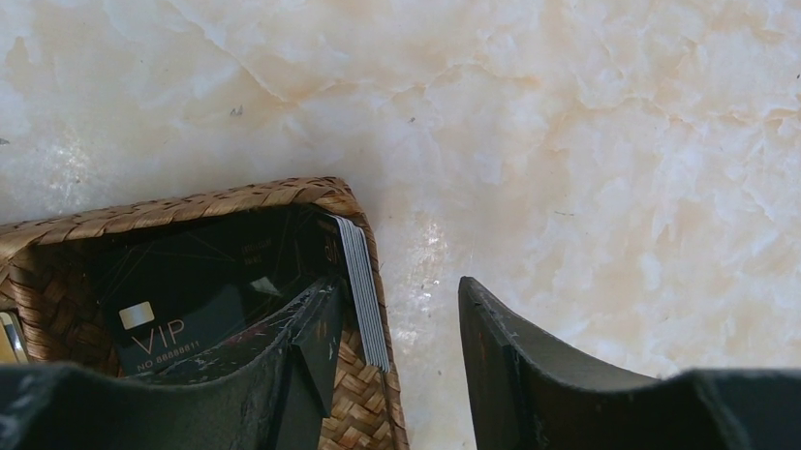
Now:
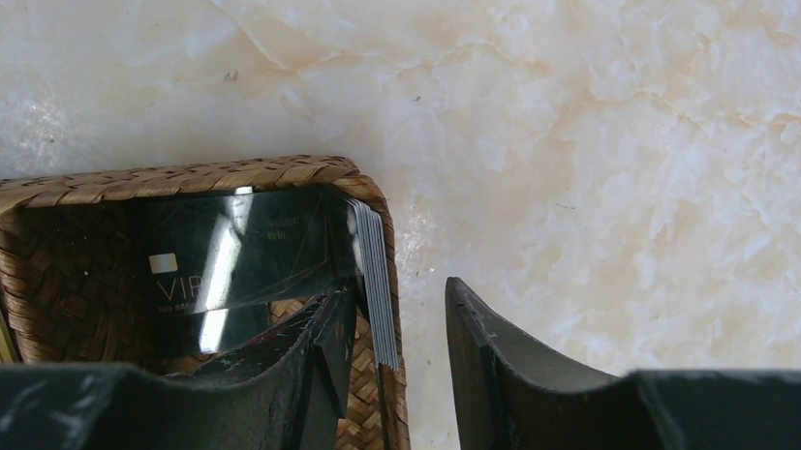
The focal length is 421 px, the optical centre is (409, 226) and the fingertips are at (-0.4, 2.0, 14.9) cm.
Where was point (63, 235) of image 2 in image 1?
[75, 268]
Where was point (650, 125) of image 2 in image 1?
[642, 129]
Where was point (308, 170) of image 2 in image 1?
[290, 192]
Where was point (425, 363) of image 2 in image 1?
[436, 374]
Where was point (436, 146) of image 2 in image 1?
[433, 164]
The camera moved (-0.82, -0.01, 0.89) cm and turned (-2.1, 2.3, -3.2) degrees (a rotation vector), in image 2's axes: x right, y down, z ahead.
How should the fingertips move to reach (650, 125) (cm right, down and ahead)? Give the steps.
In image 1: (642, 129)
Lens distortion: small
Without the rotation = (642, 129) rotated by (2.1, -2.3, 3.2) degrees = (628, 127)
Shift in x = 628 − 650 = -22 px
Pixels from centre = 628 − 409 = 219 px
Depth = (focal length × move right − pixels from centre × move ahead) / shift = (421 × (-0.82) − 219 × 0.89) / (-22) = (-345.22 − 194.91) / (-22) = -540.13 / (-22) = 24.6 cm
Right of the camera ≈ 14.3 cm
Down from the camera ≈ -6.0 cm
Offset = (right, down, depth) − fingertips = (14.3, -6.0, 24.6) − (-0.4, 2.0, 14.9) = (14.7, -8.0, 9.7) cm
Between the fingers? no
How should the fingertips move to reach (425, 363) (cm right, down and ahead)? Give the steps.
In image 1: (436, 374)
Lens distortion: small
Without the rotation = (436, 374) rotated by (2.1, -2.3, 3.2) degrees = (411, 357)
Shift in x = 411 − 425 = -14 px
Pixels from centre = 411 − 409 = 2 px
Depth = (focal length × move right − pixels from centre × move ahead) / shift = (421 × (-0.82) − 2 × 0.89) / (-14) = (-345.22 − 1.78) / (-14) = -347 / (-14) = 24.8 cm
Right of the camera = (x − centre x) × depth / focal length = (425 − 409) × 24.8 / 421 = 0.9 cm
Down from the camera = (y − centre y) × depth / focal length = (363 − 226) × 24.8 / 421 = 8.1 cm
Offset = (right, down, depth) − fingertips = (0.9, 8.1, 24.8) − (-0.4, 2.0, 14.9) = (1.3, 6.1, 9.9) cm
Between the fingers? no
